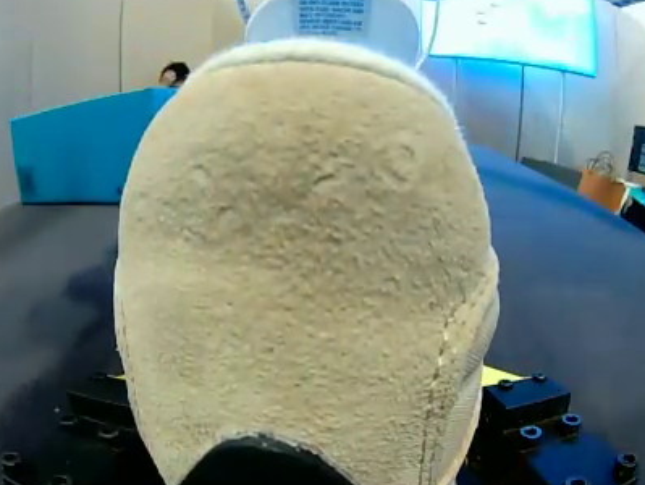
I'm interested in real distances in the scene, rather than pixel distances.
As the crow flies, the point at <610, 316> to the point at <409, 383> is 22 centimetres.
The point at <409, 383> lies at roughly 5 centimetres from the camera.
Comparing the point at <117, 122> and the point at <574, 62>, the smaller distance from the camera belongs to the point at <117, 122>.
